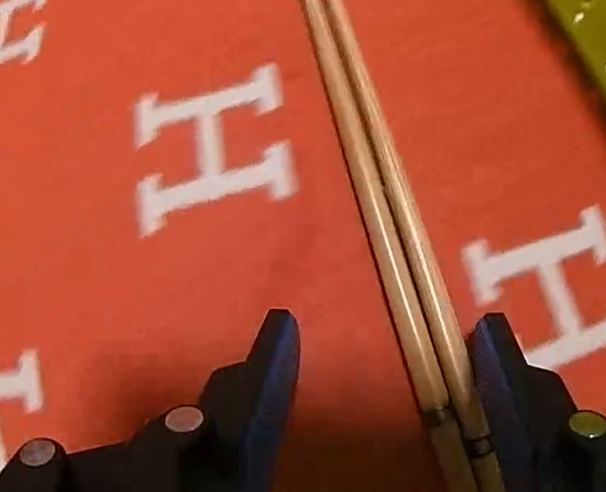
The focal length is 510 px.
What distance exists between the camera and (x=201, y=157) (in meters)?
0.144

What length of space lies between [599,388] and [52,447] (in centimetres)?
13.3

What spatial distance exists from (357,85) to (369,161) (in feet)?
0.085

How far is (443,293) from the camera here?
0.422 ft

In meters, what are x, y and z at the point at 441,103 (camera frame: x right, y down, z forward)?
(0.041, -0.043, 0.144)

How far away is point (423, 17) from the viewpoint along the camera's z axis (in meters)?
0.153

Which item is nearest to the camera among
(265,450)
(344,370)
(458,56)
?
(265,450)

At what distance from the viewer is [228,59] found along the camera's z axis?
153mm

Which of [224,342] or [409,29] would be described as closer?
[224,342]

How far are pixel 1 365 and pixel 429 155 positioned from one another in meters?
0.144

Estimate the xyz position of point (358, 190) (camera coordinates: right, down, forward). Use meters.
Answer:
(0.015, -0.015, 0.138)

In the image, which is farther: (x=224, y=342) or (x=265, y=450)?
(x=224, y=342)

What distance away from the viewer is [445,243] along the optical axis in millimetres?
133

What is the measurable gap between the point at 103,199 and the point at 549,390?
128mm

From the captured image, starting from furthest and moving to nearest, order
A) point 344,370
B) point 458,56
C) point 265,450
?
point 458,56, point 344,370, point 265,450

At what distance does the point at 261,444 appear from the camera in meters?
0.087

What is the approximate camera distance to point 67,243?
0.141 m

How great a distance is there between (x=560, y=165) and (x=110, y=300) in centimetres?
13.7

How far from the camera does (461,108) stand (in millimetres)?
143

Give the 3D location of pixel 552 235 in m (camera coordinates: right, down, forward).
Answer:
(0.070, -0.002, 0.131)

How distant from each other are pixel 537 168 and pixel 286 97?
0.078 metres

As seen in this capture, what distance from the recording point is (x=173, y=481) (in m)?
0.070

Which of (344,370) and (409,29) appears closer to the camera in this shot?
(344,370)
